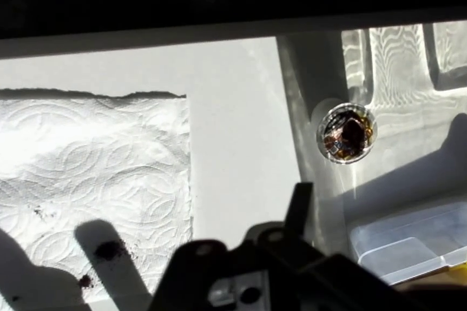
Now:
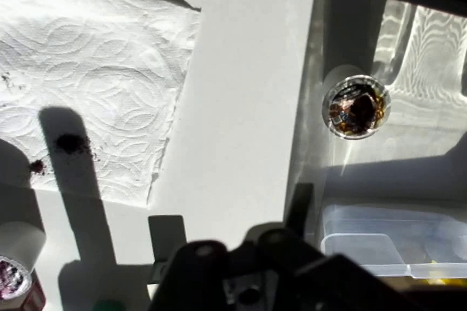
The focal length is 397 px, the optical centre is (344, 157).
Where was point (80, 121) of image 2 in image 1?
[111, 227]
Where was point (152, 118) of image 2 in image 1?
[173, 203]
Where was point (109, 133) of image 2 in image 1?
[139, 230]
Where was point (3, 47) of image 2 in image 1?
[29, 185]
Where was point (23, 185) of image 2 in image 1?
[77, 302]
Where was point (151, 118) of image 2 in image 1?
[172, 203]
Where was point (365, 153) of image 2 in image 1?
[369, 171]
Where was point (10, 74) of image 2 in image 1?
[41, 207]
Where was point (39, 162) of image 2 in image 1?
[86, 277]
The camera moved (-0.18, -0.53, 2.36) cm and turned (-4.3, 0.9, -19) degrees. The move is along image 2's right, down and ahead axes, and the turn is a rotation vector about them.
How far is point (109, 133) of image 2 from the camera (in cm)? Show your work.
Same point in image 1: (139, 230)
Lens distortion: small
Corrected for the turn = (139, 230) rotated by (4.3, -0.9, 19) degrees = (124, 129)
Parallax in x = 124 − 109 = 15 px
Pixels from centre = 124 − 344 = -220 px
Depth = (focal length × move right − pixels from centre × move ahead) ÷ parallax = (397 × (-0.18) − (-220) × 2.36) ÷ 15 = (-71.46 − (-519.2)) ÷ 15 = 447.74 ÷ 15 = 29.8 cm
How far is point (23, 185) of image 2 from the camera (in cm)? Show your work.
Same point in image 1: (77, 302)
Lens distortion: small
Corrected for the turn = (77, 302) rotated by (4.3, -0.9, 19) degrees = (44, 177)
Parallax in x = 44 − 23 = 21 px
Pixels from centre = 44 − 344 = -300 px
Depth = (focal length × move right − pixels from centre × move ahead) ÷ parallax = (397 × (-0.18) − (-300) × 2.36) ÷ 21 = (-71.46 − (-708)) ÷ 21 = 636.54 ÷ 21 = 30.3 cm
